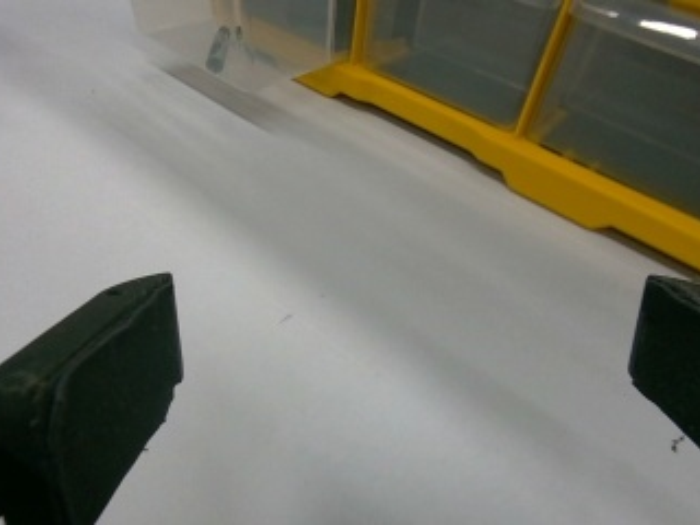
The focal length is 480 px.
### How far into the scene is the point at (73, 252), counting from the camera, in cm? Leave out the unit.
20.1

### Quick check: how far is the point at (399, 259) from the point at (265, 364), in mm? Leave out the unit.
81

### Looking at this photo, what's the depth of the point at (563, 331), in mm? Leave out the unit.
199

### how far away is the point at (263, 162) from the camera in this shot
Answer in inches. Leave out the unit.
10.4

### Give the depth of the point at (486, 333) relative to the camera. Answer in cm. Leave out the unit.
19.3

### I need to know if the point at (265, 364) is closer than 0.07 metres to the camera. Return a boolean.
false

